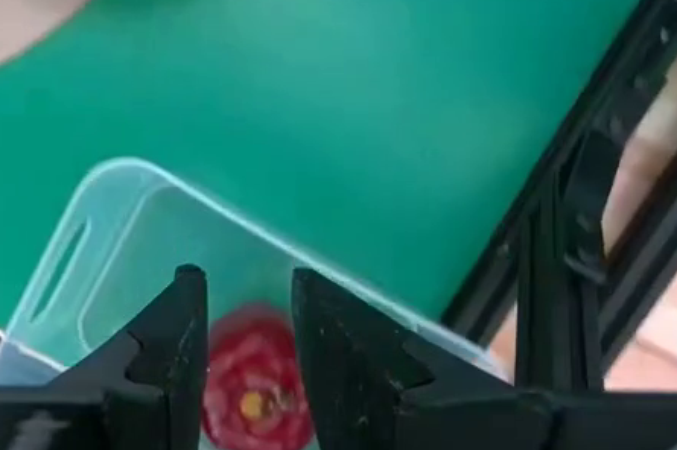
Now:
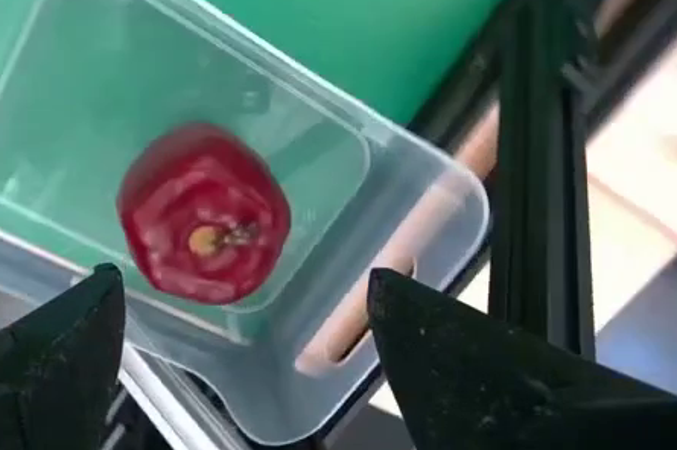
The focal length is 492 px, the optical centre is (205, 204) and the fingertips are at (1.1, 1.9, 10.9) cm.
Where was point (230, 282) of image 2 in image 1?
[277, 442]
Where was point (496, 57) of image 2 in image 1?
[518, 243]
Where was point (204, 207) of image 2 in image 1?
[252, 375]
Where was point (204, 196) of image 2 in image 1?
[253, 367]
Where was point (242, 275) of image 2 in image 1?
[287, 438]
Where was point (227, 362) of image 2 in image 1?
out of view
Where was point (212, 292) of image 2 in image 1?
out of view
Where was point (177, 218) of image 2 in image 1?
[230, 385]
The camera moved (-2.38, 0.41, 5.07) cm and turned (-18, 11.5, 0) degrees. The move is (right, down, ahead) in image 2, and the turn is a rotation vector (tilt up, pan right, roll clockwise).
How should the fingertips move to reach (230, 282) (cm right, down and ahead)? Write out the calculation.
Match in image 1: (277, 442)
Lens distortion: small
With the camera's turn undone = (277, 442) rotated by (18, -11.5, 0) degrees = (175, 270)
Parallax in x = 175 - 230 = -55 px
Pixels from centre = 175 - 205 = -30 px
Depth = (focal length × move right - pixels from centre × move ahead) / parallax = (492 × (-2.38) - (-30) × 5.07) / (-55) = (-1170.96 - (-152.1)) / (-55) = -1018.86 / (-55) = 18.5 cm
Right of the camera = (x - centre x) × depth / focal length = (230 - 205) × 18.5 / 492 = 0.9 cm
Down from the camera = (y - centre y) × depth / focal length = (282 - 204) × 18.5 / 492 = 2.9 cm
From the fingertips = (right, down, depth) - fingertips = (0.9, 2.9, 18.5) - (1.1, 1.9, 10.9) = (-0.2, 1.0, 7.6) cm
Between the fingers? no
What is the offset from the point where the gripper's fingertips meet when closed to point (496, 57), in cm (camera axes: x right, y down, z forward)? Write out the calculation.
Match in image 1: (518, 243)
Lens distortion: small
With the camera's turn undone = (518, 243) rotated by (18, -11.5, 0) degrees = (399, 90)
Parallax in x = 399 - 496 = -97 px
Pixels from centre = 399 - 205 = 194 px
Depth = (focal length × move right - pixels from centre × move ahead) / parallax = (492 × (-2.38) - 194 × 5.07) / (-97) = (-1170.96 - 983.58) / (-97) = -2154.54 / (-97) = 22.2 cm
Right of the camera ≈ 13.3 cm
Down from the camera ≈ -6.8 cm
From the fingertips = (right, down, depth) - fingertips = (13.3, -6.8, 22.2) - (1.1, 1.9, 10.9) = (12.2, -8.7, 11.3) cm
Between the fingers? no
